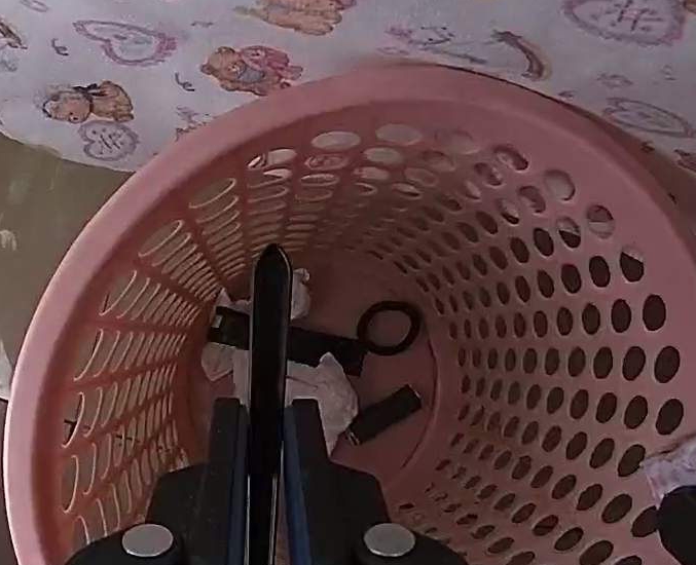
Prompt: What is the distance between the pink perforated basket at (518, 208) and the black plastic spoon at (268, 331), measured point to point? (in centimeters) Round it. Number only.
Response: 15

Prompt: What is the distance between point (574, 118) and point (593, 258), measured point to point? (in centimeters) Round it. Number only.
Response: 7

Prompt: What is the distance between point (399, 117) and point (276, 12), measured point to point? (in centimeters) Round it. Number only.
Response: 5

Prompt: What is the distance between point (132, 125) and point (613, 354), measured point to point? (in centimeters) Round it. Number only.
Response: 22

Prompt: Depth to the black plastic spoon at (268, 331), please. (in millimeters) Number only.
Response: 127

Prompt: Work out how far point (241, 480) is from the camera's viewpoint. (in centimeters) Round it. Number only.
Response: 9

